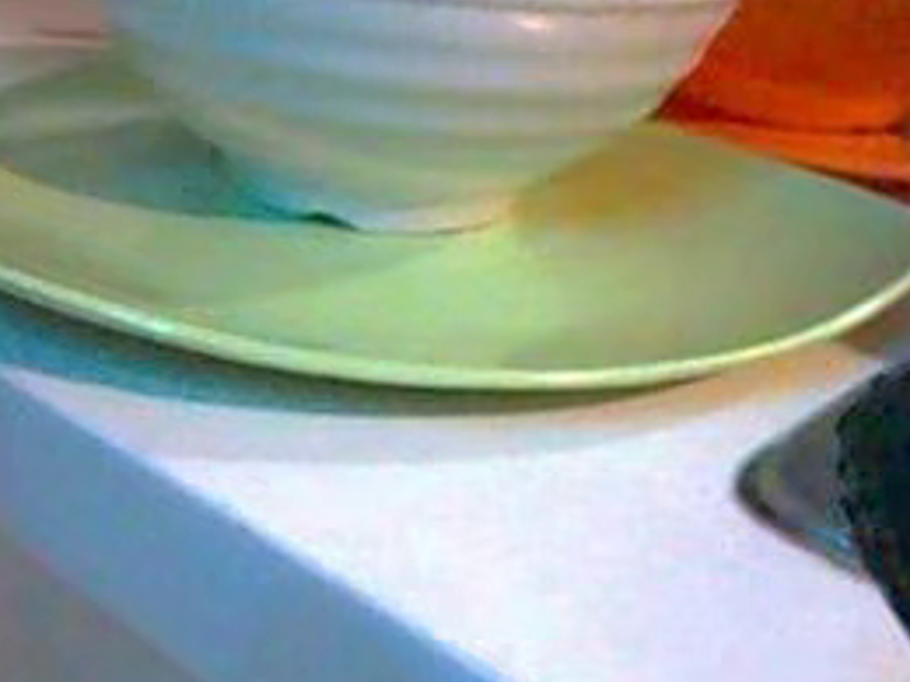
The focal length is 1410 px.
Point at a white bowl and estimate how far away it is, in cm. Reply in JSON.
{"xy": [397, 57], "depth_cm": 26.2}
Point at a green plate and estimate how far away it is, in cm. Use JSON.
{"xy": [677, 253], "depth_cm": 30.9}
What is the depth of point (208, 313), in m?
0.259
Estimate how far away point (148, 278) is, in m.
0.273
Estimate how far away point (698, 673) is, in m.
0.186
